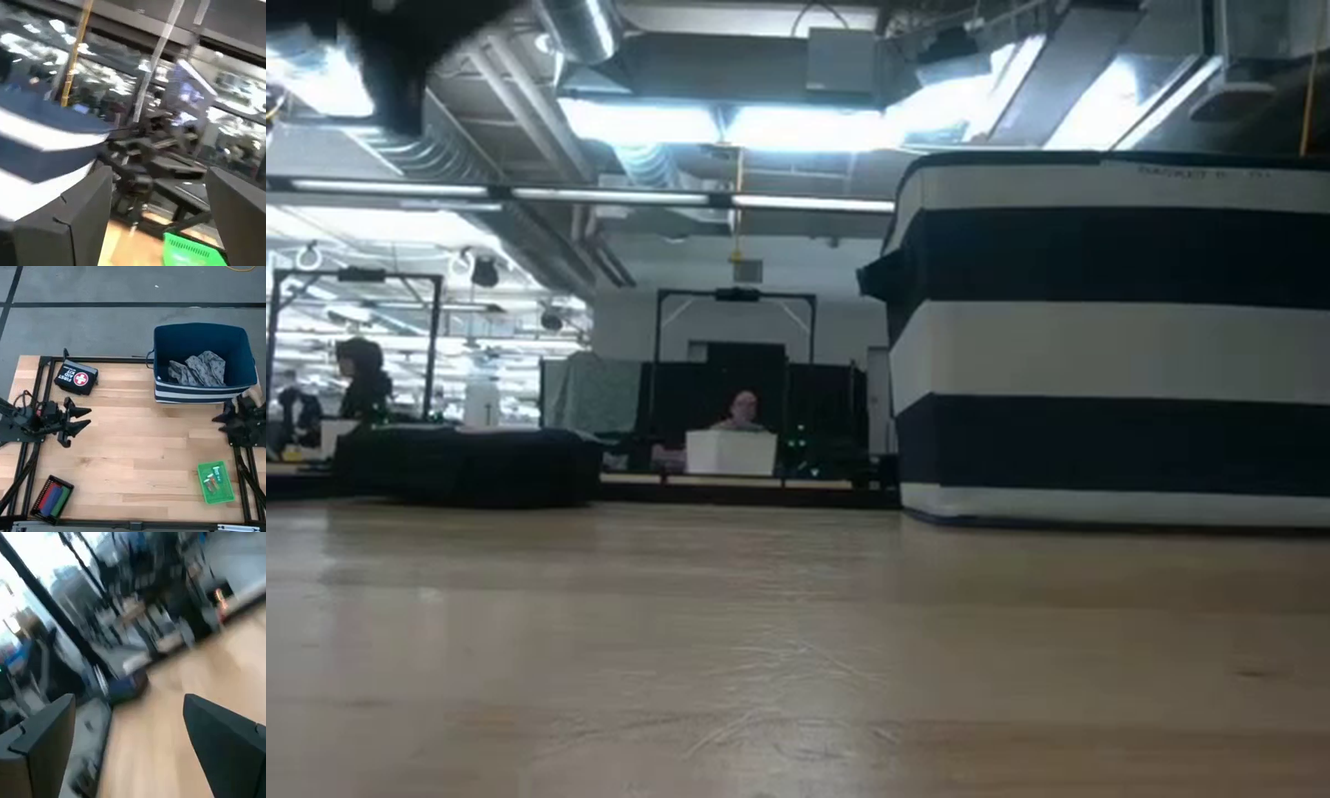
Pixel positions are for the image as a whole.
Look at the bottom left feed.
what depth is point (127, 626) at
Measure in cm. Just the number.
209
Need to know if point (224, 584) is further from the camera than point (130, 759).
Yes
For the log: distance between point (130, 759) and point (103, 618) (cm)? Just the number.
214
